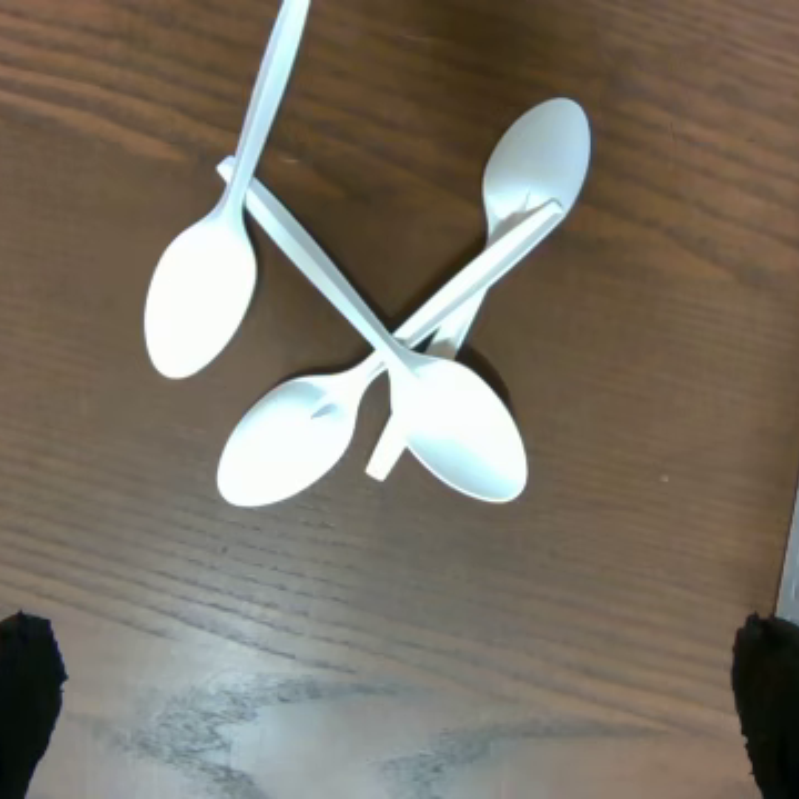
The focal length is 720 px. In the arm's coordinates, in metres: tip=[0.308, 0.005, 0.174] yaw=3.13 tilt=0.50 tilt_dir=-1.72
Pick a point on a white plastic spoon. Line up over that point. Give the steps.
White plastic spoon: at (287, 444)
Where the gripper would land: (347, 506)
Offset right in the image: about -0.022 m
Offset up in the image: about 0.024 m
Image right, in the arm's axes = (cos(yaw), sin(yaw)) = (cos(3.13), sin(3.13)) = (-1.000, 0.012)
Image up, in the arm's axes = (-sin(yaw), cos(yaw)) = (-0.012, -1.000)
Move = offset right * image right + offset up * image up = -0.022 * (-1.000, 0.012) + 0.024 * (-0.012, -1.000) = (0.022, -0.024) m
New position = tip + move = (0.308, 0.005) + (0.022, -0.024) = (0.330, -0.019) m
Length of the move = sqrt(0.022^2 + (-0.024)^2) = 0.033 m
Lined up already (within 0.02 m)? 0.033 >= 0.02, so no
